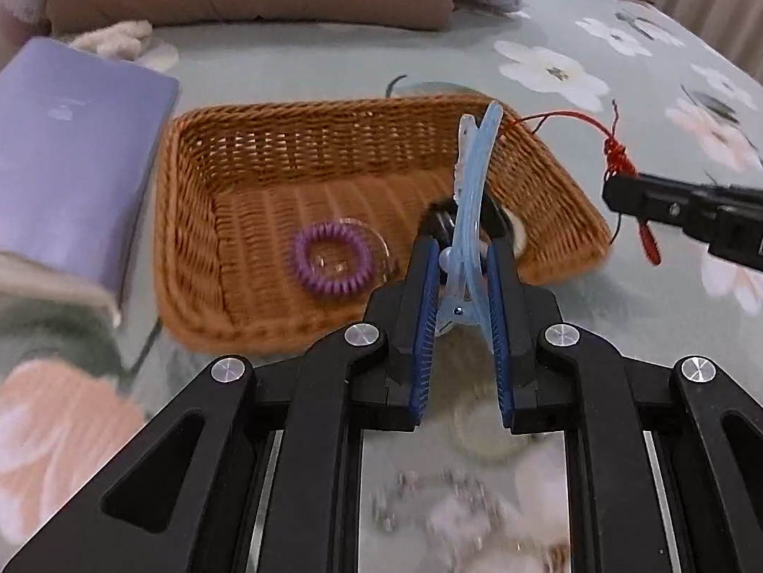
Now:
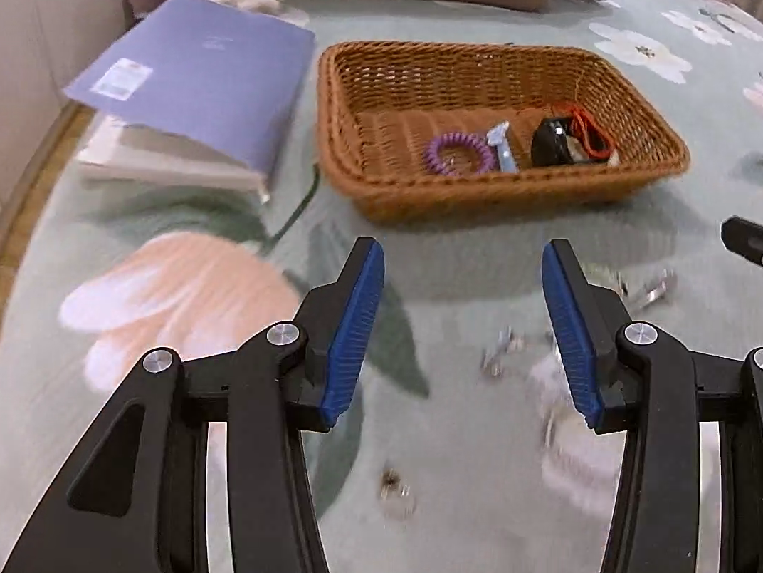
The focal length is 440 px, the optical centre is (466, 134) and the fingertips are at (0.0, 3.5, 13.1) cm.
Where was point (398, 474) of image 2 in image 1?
out of view
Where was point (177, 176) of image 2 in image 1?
[30, 290]
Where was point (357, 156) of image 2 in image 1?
[212, 261]
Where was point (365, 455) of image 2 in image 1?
out of view
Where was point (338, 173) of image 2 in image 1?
[170, 313]
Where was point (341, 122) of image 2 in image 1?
[182, 230]
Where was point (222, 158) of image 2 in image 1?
[65, 274]
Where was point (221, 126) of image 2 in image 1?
[64, 230]
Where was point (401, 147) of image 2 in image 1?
[265, 244]
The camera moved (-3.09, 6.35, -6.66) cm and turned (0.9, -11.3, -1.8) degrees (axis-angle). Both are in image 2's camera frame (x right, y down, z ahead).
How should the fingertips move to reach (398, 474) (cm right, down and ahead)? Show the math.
Match in image 1: out of view, so can't triangulate
Estimated depth: about 16.8 cm
Right of the camera: about -3.4 cm
Down from the camera: about 16.8 cm
Offset = (right, down, depth) - fingertips = (-3.4, 16.8, 16.8) - (0.0, 3.5, 13.1) = (-3.4, 13.3, 3.7) cm
Between the fingers? no
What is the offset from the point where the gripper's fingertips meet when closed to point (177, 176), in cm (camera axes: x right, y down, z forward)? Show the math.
Match in image 1: (30, 290)
Lens distortion: too large to triangulate
Estimated depth: about 28.1 cm
Right of the camera: about -21.9 cm
Down from the camera: about 3.2 cm
Offset = (right, down, depth) - fingertips = (-21.9, 3.2, 28.1) - (0.0, 3.5, 13.1) = (-21.9, -0.3, 15.0) cm
Between the fingers? no
